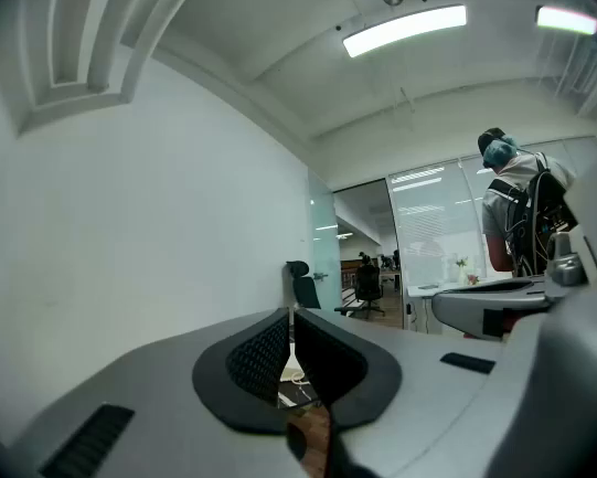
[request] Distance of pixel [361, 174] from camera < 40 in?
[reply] No.
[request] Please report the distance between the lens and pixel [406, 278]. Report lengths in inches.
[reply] Approximately 81.2 in.
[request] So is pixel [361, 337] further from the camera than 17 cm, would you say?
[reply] No.
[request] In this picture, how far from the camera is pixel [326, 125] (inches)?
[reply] Approximately 101.6 in.
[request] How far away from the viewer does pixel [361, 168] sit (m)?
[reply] Approximately 2.530 m.
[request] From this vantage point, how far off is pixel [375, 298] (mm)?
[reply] Approximately 3286 mm.
